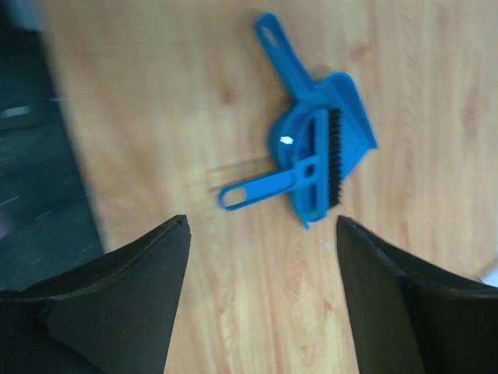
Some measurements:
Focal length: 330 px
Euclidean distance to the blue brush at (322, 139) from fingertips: 182mm.
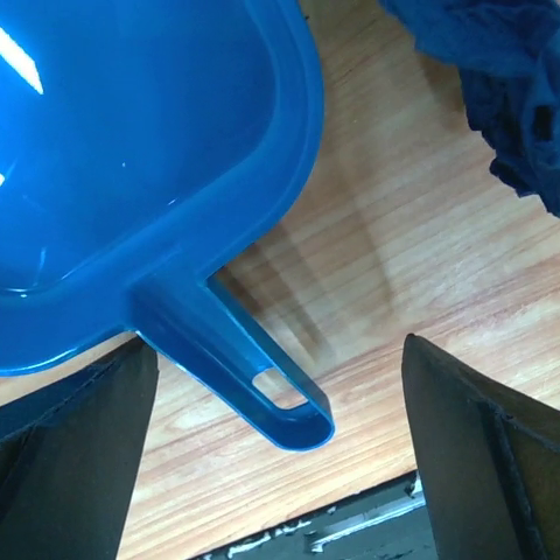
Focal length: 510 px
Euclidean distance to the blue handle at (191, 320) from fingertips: 32mm.
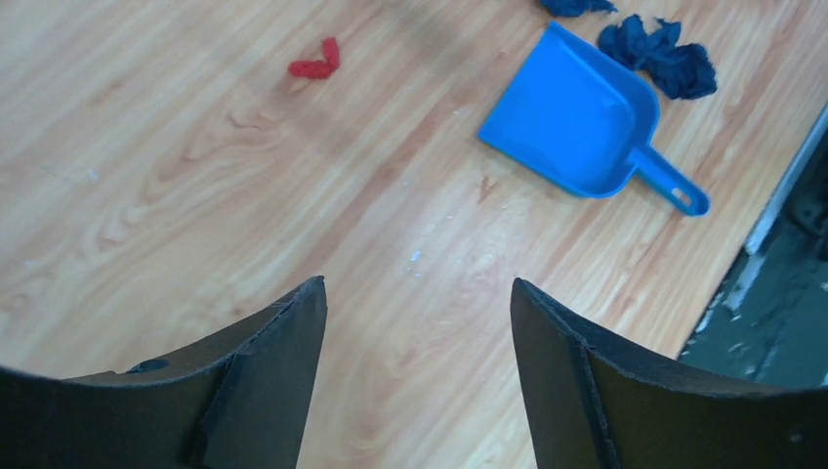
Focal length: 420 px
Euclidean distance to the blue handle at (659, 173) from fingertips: 271mm.
